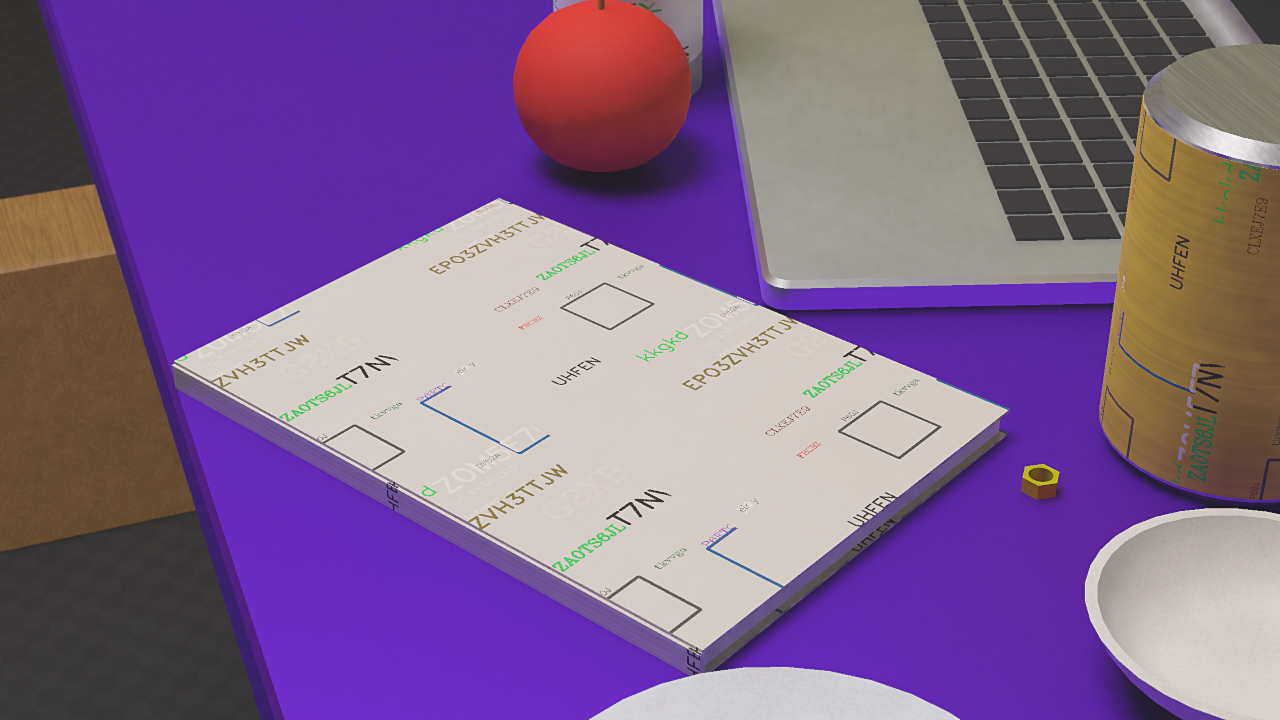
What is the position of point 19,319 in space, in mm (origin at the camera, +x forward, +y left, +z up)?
(1897, 598, 39)

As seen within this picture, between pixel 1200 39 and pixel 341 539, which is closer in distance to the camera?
pixel 341 539

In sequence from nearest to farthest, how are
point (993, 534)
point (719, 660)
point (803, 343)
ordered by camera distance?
1. point (719, 660)
2. point (993, 534)
3. point (803, 343)

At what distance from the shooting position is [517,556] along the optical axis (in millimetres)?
518

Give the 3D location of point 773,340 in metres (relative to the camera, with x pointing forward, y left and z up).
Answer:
(0.607, -0.041, 0.006)

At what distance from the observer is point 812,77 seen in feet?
2.524

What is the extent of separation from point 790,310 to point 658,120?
0.102 metres

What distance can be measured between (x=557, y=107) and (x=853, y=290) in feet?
0.434

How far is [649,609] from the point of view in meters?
0.496

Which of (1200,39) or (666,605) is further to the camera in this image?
(1200,39)

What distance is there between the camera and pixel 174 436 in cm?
62.4

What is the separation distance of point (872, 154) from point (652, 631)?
27.3 centimetres

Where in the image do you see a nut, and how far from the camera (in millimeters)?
[1040, 481], 558 millimeters

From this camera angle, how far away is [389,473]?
54.8 cm

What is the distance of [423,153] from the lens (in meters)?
0.741

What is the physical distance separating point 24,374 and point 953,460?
5.028ft

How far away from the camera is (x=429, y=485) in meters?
0.543

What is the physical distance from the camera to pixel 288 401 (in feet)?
1.900
